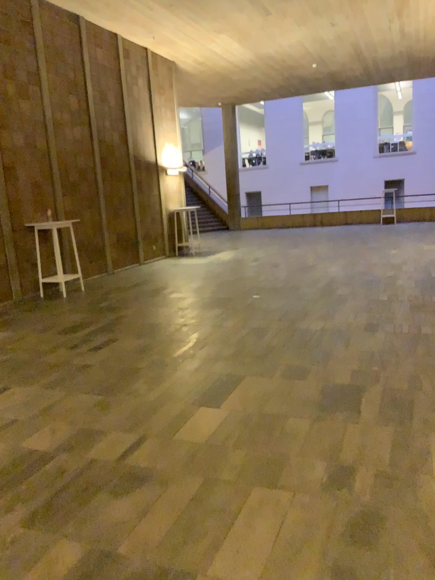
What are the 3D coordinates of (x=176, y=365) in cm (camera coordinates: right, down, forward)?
(-34, 69, 413)

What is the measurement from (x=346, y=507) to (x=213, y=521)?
0.60 metres

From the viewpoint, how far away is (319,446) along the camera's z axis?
2.69 meters

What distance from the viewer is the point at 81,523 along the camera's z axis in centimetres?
218

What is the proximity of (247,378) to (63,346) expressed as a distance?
7.01 feet

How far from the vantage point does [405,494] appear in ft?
7.31

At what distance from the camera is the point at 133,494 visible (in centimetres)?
237

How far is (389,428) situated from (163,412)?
1.43 m

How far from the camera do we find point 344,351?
4.16 metres

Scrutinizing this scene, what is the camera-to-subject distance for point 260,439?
2.80 m

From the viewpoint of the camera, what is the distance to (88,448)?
2.84 m

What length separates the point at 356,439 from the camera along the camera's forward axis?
8.97 ft

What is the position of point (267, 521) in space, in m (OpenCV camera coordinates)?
(0.22, 1.03, 2.11)

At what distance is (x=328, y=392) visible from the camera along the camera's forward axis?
3.38m

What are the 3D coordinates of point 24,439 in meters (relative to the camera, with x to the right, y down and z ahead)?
(-1.19, 0.97, 3.02)

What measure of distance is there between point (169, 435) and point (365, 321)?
270 cm

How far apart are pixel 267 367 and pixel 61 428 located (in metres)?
1.65
